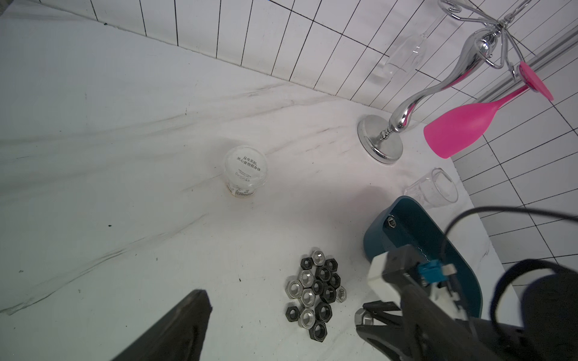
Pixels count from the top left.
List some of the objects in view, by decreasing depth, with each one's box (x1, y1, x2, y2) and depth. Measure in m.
1. clear drinking glass: [378, 13, 446, 82]; 0.501 m
2. clear plastic cup: [404, 168, 458, 209]; 0.464 m
3. blue plastic bin: [363, 196, 482, 317]; 0.450 m
4. black hex nut: [325, 258, 338, 273]; 0.368 m
5. black hex nut: [328, 273, 341, 289]; 0.352 m
6. black hex nut: [315, 266, 331, 282]; 0.350 m
7. black hex nut: [300, 257, 314, 270]; 0.346 m
8. black hex nut: [320, 285, 336, 304]; 0.336 m
9. black hex nut: [311, 279, 325, 295]; 0.336 m
10. black hex nut: [315, 302, 332, 322]; 0.324 m
11. black hex nut: [309, 320, 327, 342]; 0.307 m
12. clear plastic cup: [223, 146, 268, 198]; 0.307 m
13. black hex nut: [286, 306, 300, 322]; 0.302 m

